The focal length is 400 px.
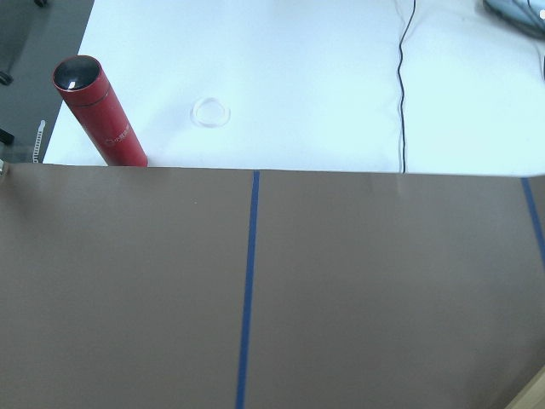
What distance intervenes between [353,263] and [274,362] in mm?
170

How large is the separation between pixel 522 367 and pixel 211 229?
444 mm

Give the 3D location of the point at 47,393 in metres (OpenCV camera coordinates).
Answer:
(-0.251, 0.209, 0.439)

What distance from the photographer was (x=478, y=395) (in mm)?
484

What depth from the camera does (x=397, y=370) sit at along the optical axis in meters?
0.488

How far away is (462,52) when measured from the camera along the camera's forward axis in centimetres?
77.6

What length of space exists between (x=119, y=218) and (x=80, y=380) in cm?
20.5

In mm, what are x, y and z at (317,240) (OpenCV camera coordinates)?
(63, 49, 557)

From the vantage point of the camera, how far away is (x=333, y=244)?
55.8 centimetres

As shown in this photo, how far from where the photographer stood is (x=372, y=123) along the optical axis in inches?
26.59

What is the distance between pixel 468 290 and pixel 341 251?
0.183 meters

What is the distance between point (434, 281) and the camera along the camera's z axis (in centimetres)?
54.7

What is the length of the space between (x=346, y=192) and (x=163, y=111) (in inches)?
12.69

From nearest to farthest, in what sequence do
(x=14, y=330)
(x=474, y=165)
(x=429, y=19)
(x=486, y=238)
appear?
(x=14, y=330) → (x=486, y=238) → (x=474, y=165) → (x=429, y=19)

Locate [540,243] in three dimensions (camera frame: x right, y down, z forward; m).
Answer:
(0.398, 0.055, 0.585)

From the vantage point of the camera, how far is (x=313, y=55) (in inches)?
28.90

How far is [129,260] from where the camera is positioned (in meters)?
0.518

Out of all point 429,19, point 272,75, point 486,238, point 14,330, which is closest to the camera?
point 14,330

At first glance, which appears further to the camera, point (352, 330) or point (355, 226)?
point (355, 226)

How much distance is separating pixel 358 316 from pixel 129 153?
384mm

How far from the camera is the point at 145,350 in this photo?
18.48 inches

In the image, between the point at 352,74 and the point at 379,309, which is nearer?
the point at 379,309
